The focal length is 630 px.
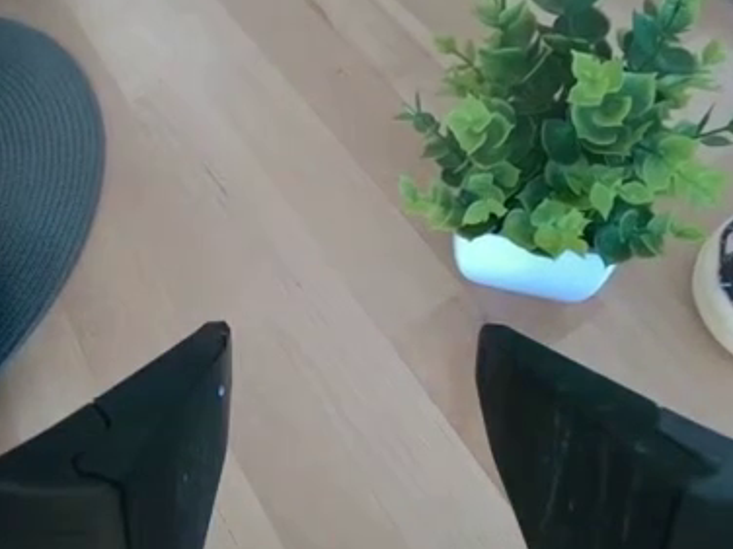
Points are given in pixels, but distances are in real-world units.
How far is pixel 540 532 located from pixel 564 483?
0.01m

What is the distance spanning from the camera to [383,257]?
1.095 feet

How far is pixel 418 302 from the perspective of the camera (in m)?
0.32

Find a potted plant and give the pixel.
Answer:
[568, 121]

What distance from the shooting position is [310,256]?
339 mm

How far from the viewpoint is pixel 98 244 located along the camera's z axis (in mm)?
356

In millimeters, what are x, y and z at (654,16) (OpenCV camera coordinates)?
(90, -82, 207)

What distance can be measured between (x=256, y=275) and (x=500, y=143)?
0.565 ft

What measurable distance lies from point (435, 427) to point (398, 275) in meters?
0.08

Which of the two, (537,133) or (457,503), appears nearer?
(537,133)

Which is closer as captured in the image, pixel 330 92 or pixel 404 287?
pixel 404 287

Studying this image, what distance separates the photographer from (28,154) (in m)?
0.39

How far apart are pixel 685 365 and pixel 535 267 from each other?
85 mm

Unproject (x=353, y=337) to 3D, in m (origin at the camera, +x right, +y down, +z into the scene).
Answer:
(-0.007, 0.031, 0.317)

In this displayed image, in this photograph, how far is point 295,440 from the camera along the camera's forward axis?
29.7cm

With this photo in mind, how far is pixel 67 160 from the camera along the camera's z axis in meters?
0.38

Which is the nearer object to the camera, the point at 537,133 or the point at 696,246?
the point at 537,133

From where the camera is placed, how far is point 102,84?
413 millimetres
